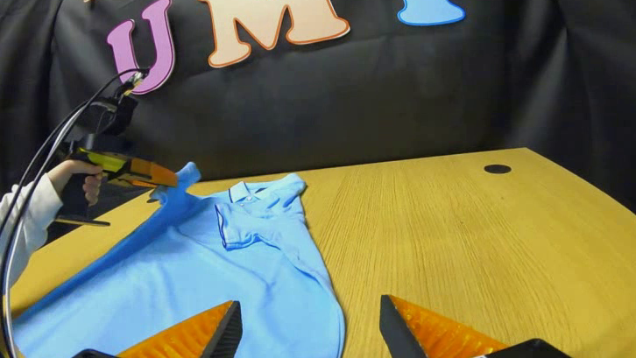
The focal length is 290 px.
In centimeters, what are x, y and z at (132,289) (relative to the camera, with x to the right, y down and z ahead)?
(-23.8, 16.1, 27.6)

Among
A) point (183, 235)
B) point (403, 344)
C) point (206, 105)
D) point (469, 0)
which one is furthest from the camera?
point (206, 105)

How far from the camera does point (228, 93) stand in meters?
0.667

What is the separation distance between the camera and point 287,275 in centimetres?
28.3

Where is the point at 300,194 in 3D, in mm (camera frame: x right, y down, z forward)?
(-33, 35, 543)

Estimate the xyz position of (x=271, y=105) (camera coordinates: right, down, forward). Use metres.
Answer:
(-0.115, -0.208, 0.667)

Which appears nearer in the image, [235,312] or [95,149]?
[235,312]

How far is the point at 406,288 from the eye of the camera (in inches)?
8.94

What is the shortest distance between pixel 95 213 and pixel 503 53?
56.32 inches

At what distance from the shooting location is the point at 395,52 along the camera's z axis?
1.848 feet

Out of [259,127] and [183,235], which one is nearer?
[183,235]

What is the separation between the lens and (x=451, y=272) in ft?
0.757

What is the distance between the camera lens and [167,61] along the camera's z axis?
63.1 centimetres

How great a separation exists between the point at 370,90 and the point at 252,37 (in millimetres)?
329

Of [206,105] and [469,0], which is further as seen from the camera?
[206,105]

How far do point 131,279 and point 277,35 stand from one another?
0.649 m

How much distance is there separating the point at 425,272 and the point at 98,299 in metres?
0.398

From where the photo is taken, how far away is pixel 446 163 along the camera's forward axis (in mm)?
562

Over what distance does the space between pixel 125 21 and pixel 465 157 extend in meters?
1.069

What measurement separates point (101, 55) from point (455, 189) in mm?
1091

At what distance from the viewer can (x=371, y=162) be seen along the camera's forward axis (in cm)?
68.6

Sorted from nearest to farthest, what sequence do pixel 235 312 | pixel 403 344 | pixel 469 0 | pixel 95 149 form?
pixel 403 344 → pixel 235 312 → pixel 95 149 → pixel 469 0

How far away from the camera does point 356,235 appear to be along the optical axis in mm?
345
